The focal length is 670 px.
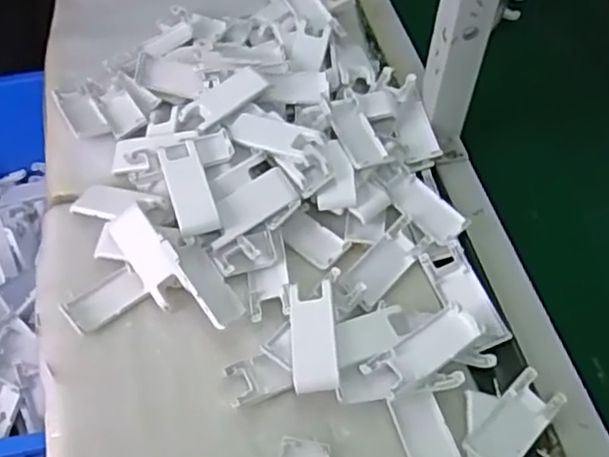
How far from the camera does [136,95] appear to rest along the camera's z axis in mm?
753

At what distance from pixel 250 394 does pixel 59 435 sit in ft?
0.53

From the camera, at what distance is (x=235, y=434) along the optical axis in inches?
21.20

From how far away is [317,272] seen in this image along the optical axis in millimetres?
629

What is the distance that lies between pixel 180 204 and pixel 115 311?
11.6 centimetres

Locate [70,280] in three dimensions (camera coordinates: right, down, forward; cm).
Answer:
(-22.0, 4.9, 61.5)

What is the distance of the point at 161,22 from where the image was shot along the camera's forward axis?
2.706 feet

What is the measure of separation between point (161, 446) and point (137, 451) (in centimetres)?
2.0

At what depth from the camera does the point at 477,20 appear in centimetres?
63.2

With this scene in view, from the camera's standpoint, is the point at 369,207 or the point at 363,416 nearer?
the point at 363,416

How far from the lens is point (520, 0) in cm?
88.8

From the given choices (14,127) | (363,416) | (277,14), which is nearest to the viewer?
(363,416)

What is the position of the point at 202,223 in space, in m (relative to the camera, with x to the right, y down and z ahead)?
(-0.095, -0.004, 0.618)

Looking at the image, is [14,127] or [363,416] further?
[14,127]

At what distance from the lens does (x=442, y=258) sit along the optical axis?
0.64 metres

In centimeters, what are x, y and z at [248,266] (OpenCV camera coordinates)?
(-5.3, 3.6, 62.5)

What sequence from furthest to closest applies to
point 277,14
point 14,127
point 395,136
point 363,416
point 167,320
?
point 14,127 > point 277,14 > point 395,136 > point 167,320 > point 363,416

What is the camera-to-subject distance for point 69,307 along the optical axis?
0.59m

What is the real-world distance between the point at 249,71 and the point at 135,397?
365 millimetres

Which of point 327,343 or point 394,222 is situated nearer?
point 327,343

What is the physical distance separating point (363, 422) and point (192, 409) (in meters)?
0.14

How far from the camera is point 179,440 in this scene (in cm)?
53.9

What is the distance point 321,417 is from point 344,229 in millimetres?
196
